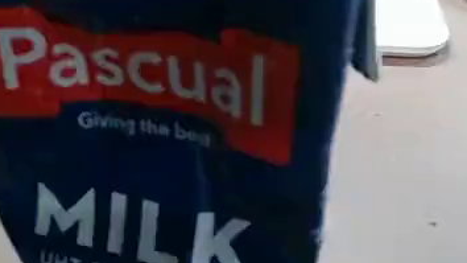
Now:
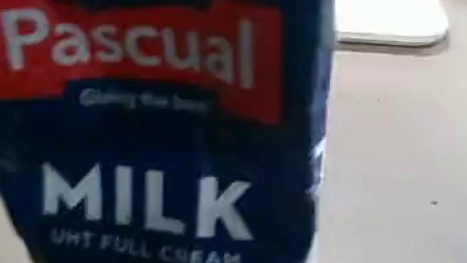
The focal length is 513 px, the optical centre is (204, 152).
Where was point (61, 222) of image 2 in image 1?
moved
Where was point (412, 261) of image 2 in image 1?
out of view
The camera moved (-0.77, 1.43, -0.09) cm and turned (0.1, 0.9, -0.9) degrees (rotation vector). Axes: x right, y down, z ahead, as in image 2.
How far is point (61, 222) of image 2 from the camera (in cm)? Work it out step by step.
Match in image 1: it moved, so can't triangulate
Depth ≈ 10.6 cm
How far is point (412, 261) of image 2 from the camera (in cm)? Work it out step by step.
Match in image 1: out of view, so can't triangulate
Depth ≈ 25.8 cm
